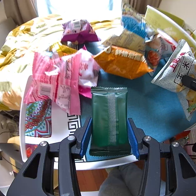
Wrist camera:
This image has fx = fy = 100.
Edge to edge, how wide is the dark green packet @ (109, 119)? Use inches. 1.6
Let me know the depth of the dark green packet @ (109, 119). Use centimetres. 10.9
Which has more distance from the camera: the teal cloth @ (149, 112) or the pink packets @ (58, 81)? teal cloth
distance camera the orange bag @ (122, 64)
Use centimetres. 16.5
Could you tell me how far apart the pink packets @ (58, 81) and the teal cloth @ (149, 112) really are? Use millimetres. 179
